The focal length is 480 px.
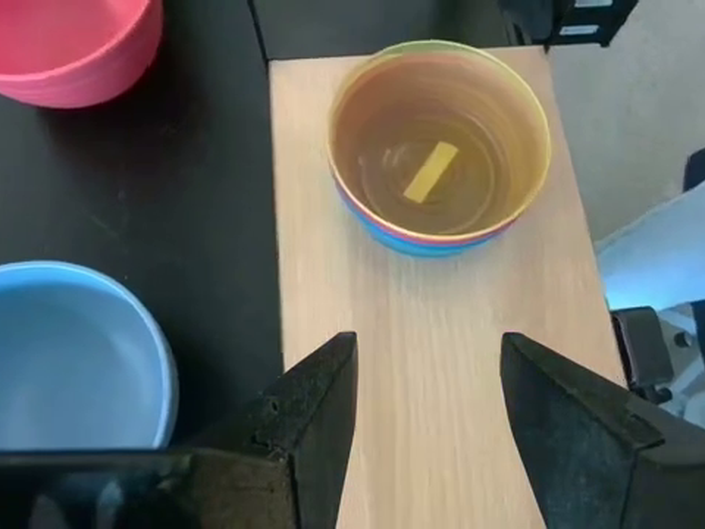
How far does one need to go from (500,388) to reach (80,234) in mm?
298

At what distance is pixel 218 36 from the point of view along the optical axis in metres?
0.391

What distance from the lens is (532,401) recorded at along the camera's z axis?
8.3cm

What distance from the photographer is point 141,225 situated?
0.345 metres

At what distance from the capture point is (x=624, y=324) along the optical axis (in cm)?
27.0

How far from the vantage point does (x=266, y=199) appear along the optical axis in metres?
0.349

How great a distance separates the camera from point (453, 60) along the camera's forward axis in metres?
0.281

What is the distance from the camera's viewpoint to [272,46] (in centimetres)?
38.6

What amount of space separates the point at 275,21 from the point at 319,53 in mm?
49

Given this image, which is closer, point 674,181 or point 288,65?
point 288,65

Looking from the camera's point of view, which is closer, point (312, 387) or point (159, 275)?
point (312, 387)

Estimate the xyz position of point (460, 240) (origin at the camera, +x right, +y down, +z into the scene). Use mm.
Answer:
(55, -12, 241)

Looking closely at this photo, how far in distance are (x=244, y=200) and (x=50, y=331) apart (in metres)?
0.146

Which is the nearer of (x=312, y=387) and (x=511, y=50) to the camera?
(x=312, y=387)

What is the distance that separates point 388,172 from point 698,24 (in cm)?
150.1

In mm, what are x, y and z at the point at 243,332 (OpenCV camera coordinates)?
(-72, 45, 320)

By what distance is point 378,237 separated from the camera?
0.893 ft

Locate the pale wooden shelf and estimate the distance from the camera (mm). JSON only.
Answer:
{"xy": [426, 294], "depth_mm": 280}
